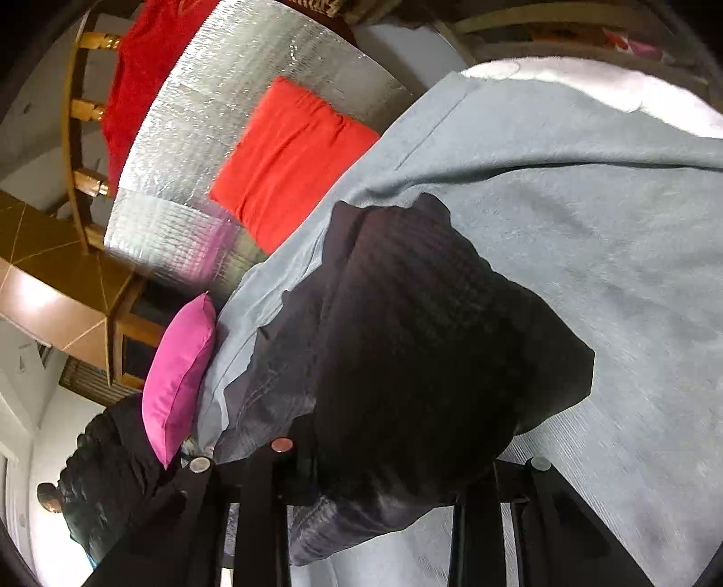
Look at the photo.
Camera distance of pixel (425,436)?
7.9 cm
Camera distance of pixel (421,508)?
6.9 cm
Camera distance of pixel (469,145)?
23.4 cm
